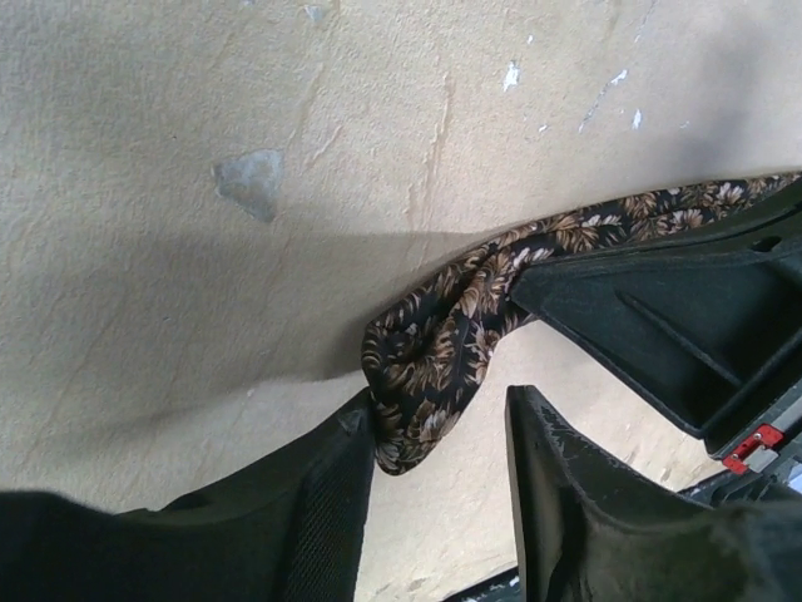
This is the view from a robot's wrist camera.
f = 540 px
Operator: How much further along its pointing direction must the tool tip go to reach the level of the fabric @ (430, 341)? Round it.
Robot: 2 cm.
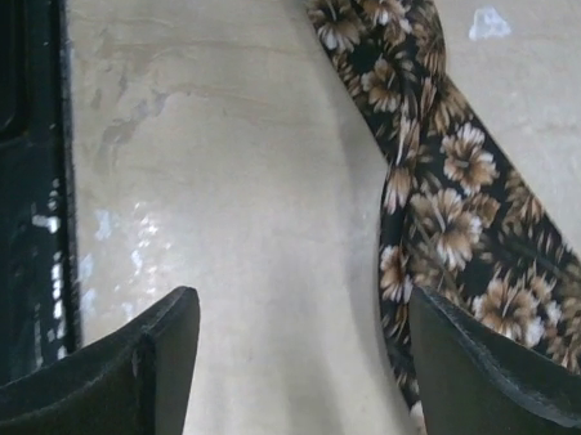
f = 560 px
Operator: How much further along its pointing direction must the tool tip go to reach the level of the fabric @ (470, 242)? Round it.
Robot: 5 cm.
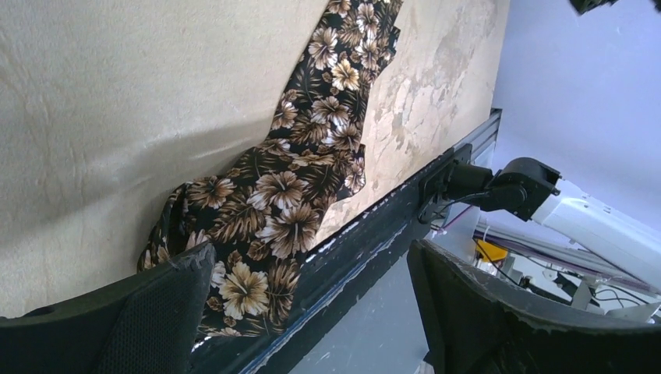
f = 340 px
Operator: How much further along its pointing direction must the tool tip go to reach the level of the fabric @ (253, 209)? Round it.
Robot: 2 cm.
